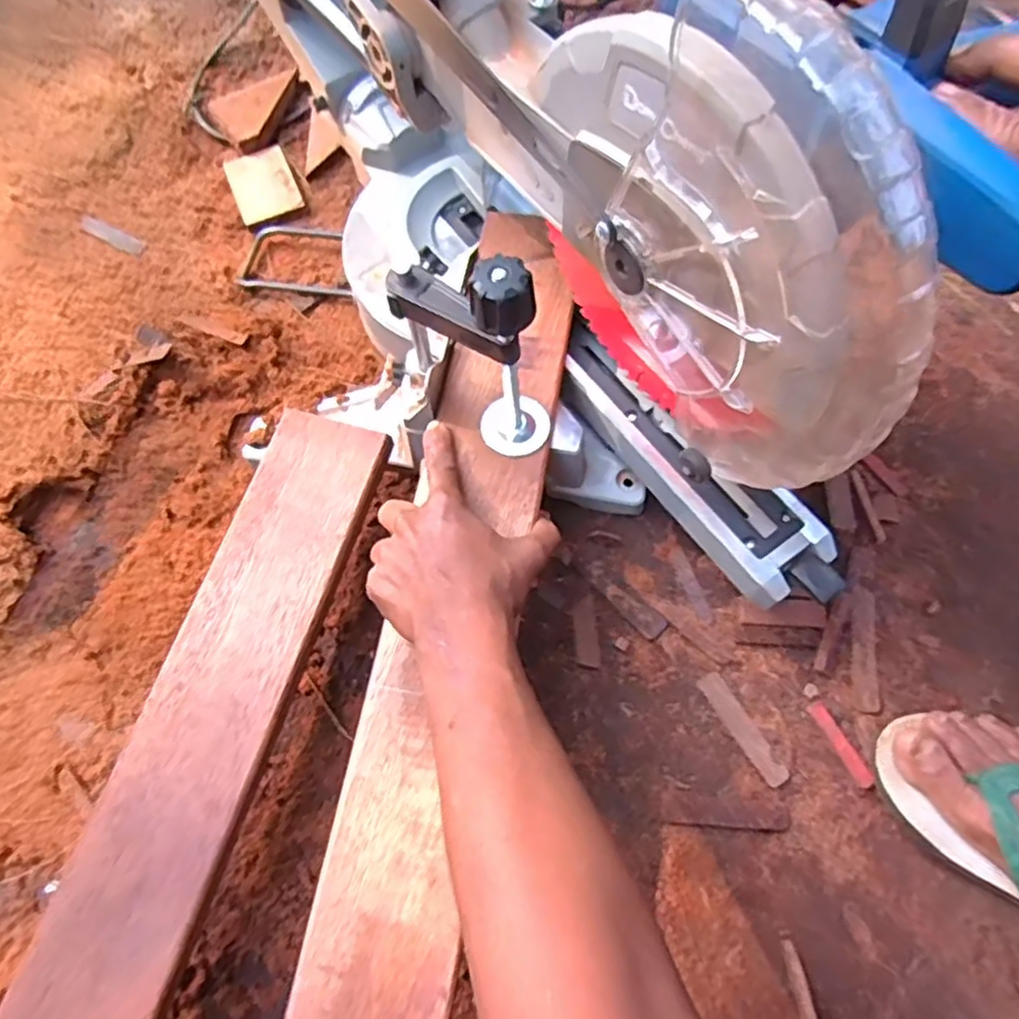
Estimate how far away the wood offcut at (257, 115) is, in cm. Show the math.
Endpoints: (206, 113), (297, 77)
True size: about 11.1 cm
Size in the image = sqrt((297 - 206)^2 + (113 - 77)^2) = 98 px
Focal length: about 700 px
Depth = focal length * true size / size in the image = 700 * 11.1 / 98 = 79.3 cm
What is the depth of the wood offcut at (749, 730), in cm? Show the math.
Endpoints: (704, 676), (782, 785)
True size: about 10.2 cm
Size in the image = sqrt((782 - 704)^2 + (785 - 676)^2) = 134 px
Depth = focal length * true size / size in the image = 700 * 10.2 / 134 = 53.3 cm
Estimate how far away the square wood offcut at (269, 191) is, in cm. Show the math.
Endpoints: (253, 153), (278, 219)
True size: about 7.6 cm
Size in the image = sqrt((278 - 253)^2 + (219 - 153)^2) = 71 px
Depth = focal length * true size / size in the image = 700 * 7.6 / 71 = 74.9 cm
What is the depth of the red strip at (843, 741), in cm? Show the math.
Endpoints: (812, 702), (871, 789)
True size: about 7.8 cm
Size in the image = sqrt((871 - 812)^2 + (789 - 702)^2) = 105 px
Depth = focal length * true size / size in the image = 700 * 7.8 / 105 = 52.0 cm
